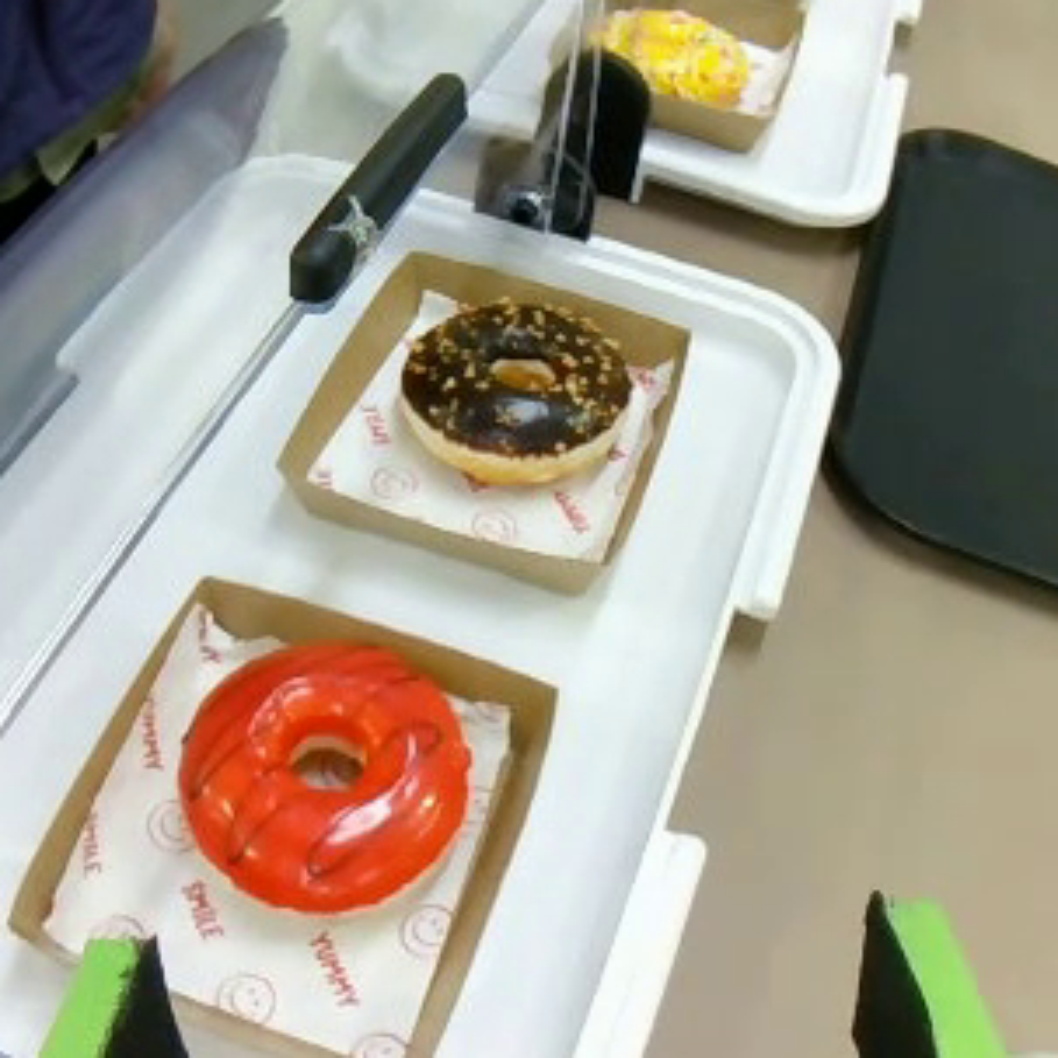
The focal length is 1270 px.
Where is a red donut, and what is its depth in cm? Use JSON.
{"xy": [316, 846], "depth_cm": 36.7}
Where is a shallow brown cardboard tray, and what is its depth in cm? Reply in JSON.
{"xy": [647, 340], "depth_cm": 53.8}
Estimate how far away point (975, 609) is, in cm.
48.6
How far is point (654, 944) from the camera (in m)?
0.367
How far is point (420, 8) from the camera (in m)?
0.396
